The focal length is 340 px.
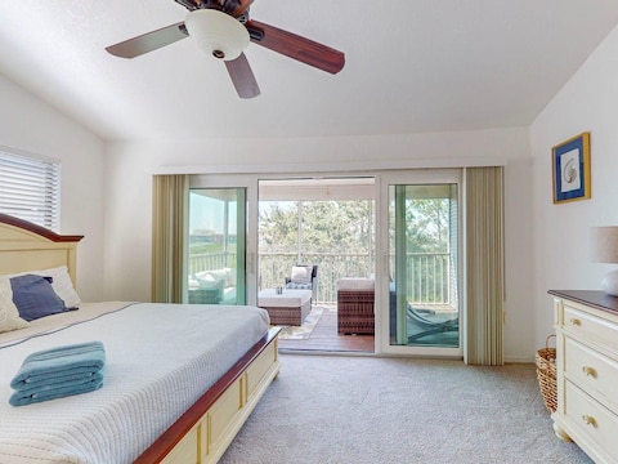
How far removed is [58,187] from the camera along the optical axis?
137 inches

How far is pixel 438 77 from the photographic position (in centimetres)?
255

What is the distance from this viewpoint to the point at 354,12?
208cm

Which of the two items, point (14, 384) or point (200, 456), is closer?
point (14, 384)

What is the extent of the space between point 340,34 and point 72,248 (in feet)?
9.94

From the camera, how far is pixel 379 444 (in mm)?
2021

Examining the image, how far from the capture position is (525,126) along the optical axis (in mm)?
3096

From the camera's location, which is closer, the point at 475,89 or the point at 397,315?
the point at 475,89

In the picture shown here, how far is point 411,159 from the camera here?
11.0ft

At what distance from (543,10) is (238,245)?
10.6 ft

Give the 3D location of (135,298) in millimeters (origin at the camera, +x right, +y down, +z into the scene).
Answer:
(-1881, 729, 3932)

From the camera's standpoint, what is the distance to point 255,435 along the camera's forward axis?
2.17 m

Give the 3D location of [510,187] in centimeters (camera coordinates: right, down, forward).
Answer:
(198, -44, 314)

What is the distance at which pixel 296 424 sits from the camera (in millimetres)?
2271

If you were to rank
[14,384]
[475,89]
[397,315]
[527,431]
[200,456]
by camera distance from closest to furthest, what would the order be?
[14,384] < [200,456] < [527,431] < [475,89] < [397,315]

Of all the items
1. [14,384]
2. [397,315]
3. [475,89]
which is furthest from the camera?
[397,315]

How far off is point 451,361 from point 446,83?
2.56m

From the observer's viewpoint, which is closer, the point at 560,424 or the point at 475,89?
the point at 560,424

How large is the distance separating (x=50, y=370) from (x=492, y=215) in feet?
10.8

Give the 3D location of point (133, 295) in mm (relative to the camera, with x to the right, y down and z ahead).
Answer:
(-1912, 702, 3939)

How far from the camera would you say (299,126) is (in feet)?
11.1

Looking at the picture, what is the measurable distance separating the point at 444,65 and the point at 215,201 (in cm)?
265

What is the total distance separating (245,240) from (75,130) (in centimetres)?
198
